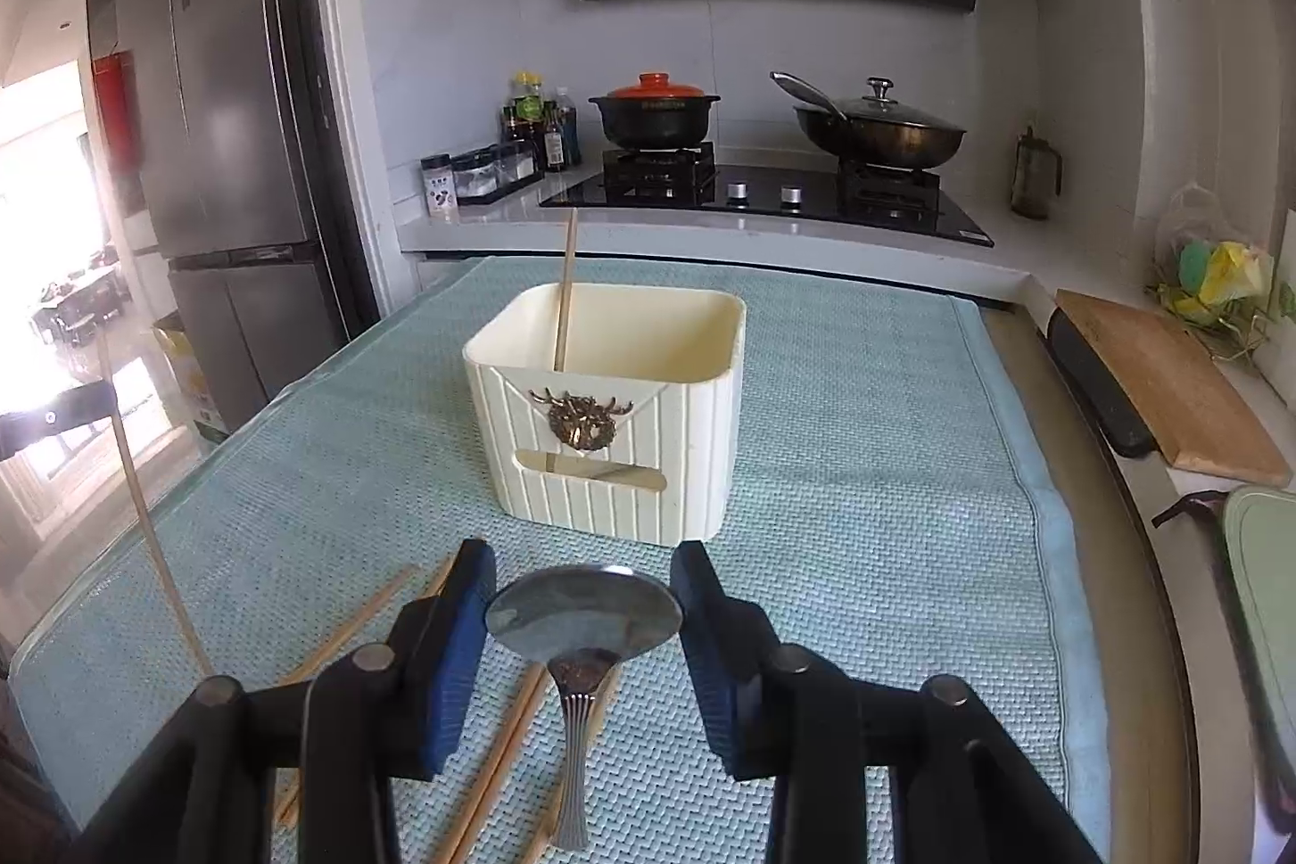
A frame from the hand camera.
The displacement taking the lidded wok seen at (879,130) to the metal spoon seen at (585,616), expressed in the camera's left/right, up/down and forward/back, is 467 mm left, 473 mm down and 582 mm back.
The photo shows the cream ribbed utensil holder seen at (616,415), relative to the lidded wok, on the left.
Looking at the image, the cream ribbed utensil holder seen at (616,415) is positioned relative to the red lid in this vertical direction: down.
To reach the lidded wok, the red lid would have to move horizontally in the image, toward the right.
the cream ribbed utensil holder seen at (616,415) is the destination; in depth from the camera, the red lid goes closer
